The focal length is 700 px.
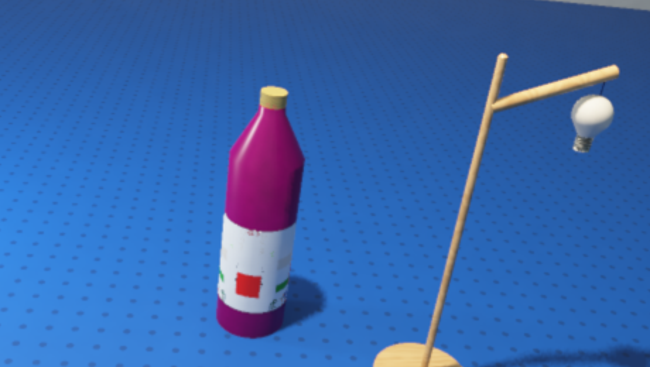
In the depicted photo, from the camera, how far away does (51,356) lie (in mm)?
788

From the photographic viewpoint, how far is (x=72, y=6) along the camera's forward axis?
2.218 meters

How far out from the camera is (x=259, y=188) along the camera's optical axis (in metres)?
0.777

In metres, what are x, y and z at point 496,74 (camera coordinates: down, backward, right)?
(-0.104, -0.674, 0.163)

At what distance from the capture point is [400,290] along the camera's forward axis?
1.015m

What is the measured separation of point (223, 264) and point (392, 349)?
23.2 centimetres

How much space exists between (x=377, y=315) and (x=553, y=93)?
401mm

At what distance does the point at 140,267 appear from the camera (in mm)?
971

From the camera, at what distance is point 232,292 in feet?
2.779

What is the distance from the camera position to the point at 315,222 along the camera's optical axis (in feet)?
3.801

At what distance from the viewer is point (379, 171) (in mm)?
1376

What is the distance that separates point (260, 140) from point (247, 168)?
3.4cm

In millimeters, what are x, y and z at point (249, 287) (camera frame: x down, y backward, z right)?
(125, -836, -91)
